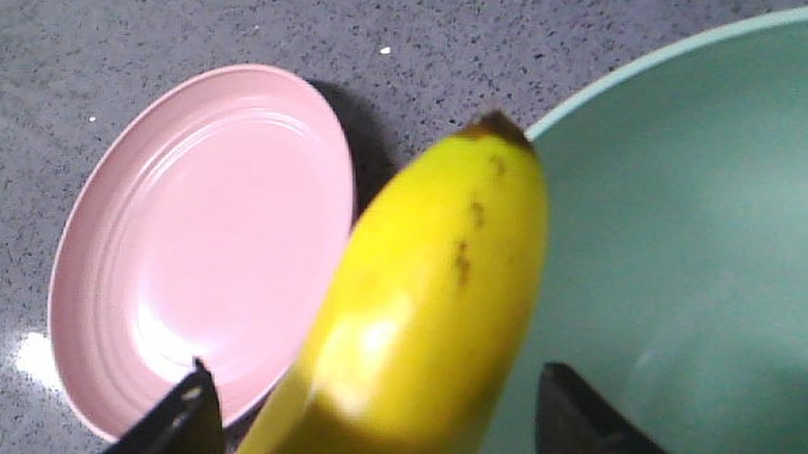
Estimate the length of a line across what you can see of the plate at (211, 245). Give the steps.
Actual size ≈ 19.7 cm
Edge pixels: (112, 438), (282, 70)
Size in pixels = √((282 − 112)² + (438 − 70)²) = 405 px
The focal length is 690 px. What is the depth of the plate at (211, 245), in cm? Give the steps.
Distance = focal length × actual size ÷ size in pixels = 690 × 19.7 ÷ 405 = 33.6 cm
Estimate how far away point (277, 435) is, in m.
0.112
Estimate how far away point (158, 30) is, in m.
0.471
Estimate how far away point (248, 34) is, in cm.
41.9
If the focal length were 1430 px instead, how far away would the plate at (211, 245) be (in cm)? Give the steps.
Distance = focal length × actual size ÷ size in pixels = 1430 × 19.7 ÷ 405 = 69.6 cm
